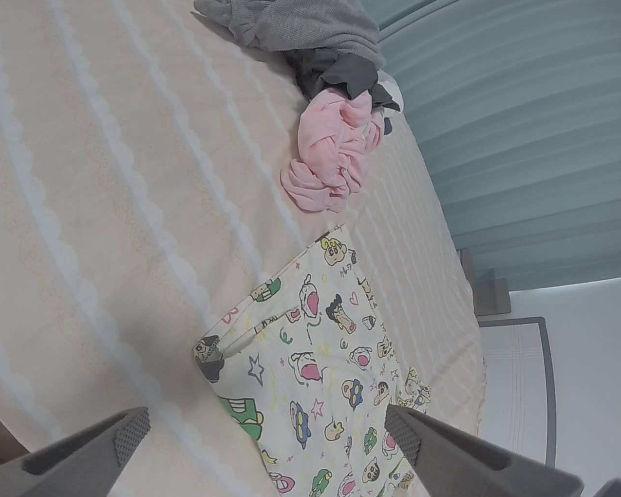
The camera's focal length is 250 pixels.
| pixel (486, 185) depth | 52.2 inches |
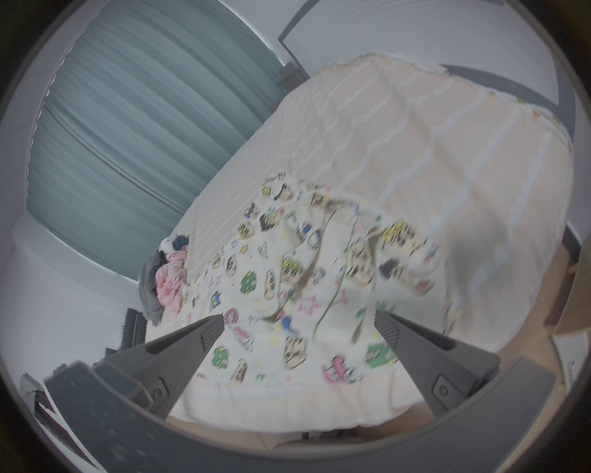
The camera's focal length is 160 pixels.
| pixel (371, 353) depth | 4.9 inches |
